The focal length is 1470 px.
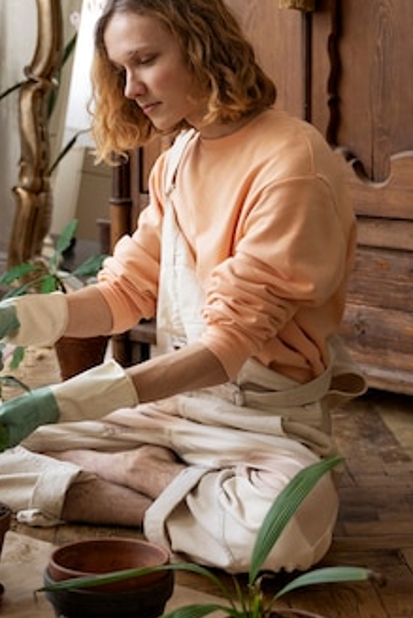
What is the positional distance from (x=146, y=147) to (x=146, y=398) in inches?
63.3

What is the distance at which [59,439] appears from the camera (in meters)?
2.66

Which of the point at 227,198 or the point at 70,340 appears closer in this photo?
the point at 227,198

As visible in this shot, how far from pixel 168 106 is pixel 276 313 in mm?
386

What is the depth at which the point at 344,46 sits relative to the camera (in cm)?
338

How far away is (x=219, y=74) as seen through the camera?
240 centimetres

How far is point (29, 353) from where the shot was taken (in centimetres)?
360

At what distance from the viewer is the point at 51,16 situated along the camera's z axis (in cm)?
497

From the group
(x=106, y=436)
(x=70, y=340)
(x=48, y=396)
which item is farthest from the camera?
(x=70, y=340)

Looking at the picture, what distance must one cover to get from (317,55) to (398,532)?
4.23ft

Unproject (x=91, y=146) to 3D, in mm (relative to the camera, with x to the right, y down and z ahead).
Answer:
(-392, -557, 4985)

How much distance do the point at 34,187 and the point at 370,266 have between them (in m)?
1.95

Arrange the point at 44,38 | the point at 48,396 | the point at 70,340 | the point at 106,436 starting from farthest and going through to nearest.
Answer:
the point at 44,38
the point at 70,340
the point at 106,436
the point at 48,396

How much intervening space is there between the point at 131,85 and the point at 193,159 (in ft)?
0.68

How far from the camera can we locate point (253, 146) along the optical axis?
243 centimetres

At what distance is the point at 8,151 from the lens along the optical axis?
5.36 m

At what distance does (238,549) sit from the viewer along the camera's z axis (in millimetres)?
2253

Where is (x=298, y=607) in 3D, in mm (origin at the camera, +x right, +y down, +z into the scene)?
(135, 439, 2172)

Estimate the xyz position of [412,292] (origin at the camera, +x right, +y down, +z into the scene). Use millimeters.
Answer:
(461, -36, 3316)

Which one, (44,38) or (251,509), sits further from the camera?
(44,38)

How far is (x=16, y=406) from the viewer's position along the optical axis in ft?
6.93

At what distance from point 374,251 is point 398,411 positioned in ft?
1.33

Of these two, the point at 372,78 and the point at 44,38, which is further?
the point at 44,38
